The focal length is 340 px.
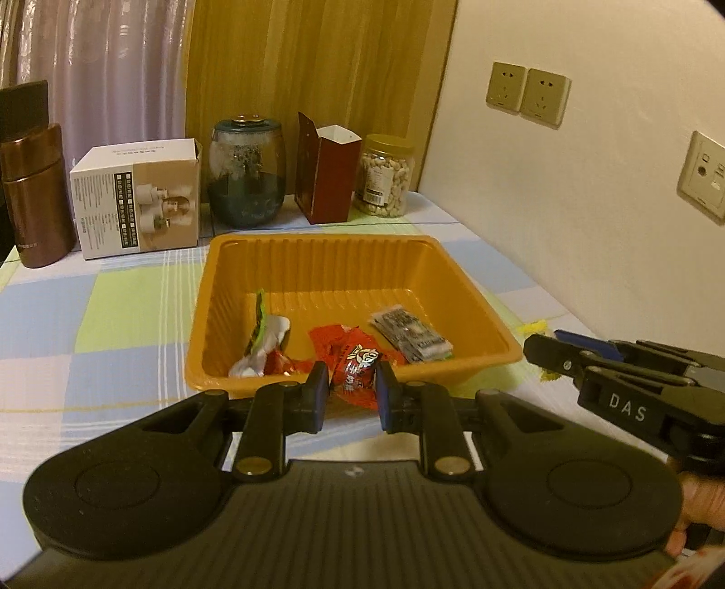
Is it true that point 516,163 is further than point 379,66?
No

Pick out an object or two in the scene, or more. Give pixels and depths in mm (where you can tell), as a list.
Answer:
- orange tray [451,294]: 371 mm
- red candy [357,368]

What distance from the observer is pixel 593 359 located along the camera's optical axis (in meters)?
0.144

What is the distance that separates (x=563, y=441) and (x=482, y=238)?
2.012 feet

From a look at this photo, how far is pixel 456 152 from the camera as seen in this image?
644mm

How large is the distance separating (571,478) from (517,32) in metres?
0.671

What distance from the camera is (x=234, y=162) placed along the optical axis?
1.438 ft

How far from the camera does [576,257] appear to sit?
44.4 cm

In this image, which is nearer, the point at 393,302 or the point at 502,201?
the point at 393,302

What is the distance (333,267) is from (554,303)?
1.157 feet

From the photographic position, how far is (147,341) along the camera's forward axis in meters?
0.299

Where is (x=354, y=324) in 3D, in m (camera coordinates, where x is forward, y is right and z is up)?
(0.374, 0.000, -0.042)

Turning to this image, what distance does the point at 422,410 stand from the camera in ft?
0.278

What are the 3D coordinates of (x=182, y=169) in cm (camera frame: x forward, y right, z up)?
(38.3, -22.4, 15.4)

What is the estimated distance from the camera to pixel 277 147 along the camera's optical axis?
472mm

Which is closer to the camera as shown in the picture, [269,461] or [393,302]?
[269,461]

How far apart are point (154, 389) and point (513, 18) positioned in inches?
30.27

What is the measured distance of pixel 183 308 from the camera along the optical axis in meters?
0.351
